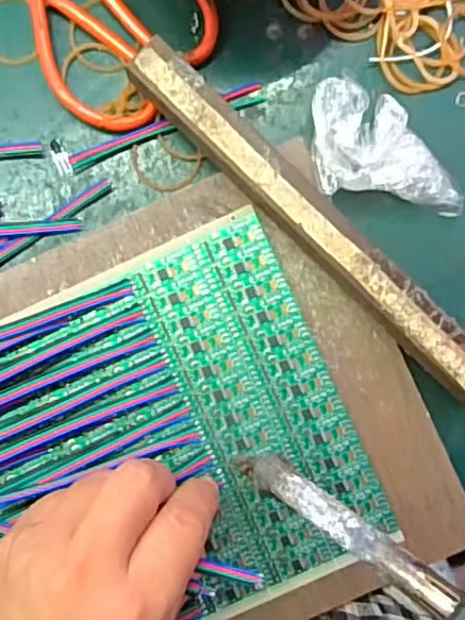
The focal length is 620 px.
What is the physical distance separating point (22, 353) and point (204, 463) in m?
0.095

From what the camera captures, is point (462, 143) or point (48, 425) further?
point (462, 143)

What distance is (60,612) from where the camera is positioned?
7.91 inches

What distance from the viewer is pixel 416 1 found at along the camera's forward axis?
11.70 inches

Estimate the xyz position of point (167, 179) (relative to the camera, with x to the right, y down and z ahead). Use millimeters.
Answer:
(-31, -60, 292)

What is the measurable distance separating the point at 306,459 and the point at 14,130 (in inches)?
7.99

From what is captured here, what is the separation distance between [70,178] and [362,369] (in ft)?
0.525

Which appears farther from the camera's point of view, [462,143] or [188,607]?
[462,143]

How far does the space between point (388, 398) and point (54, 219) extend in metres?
0.173

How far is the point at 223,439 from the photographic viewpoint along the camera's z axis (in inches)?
10.84

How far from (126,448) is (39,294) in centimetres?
8.0

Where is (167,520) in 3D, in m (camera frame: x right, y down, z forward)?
(-0.024, 0.078, 0.222)

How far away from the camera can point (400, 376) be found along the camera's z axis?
284 mm

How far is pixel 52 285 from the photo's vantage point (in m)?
0.276

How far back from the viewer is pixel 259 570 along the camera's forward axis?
27.2cm

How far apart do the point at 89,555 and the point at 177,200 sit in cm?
15.6

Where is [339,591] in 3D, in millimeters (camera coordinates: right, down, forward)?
(48, 128, 276)

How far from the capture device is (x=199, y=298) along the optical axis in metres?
0.279

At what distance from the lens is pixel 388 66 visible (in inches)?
11.73

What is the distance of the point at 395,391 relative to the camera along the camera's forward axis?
0.283m
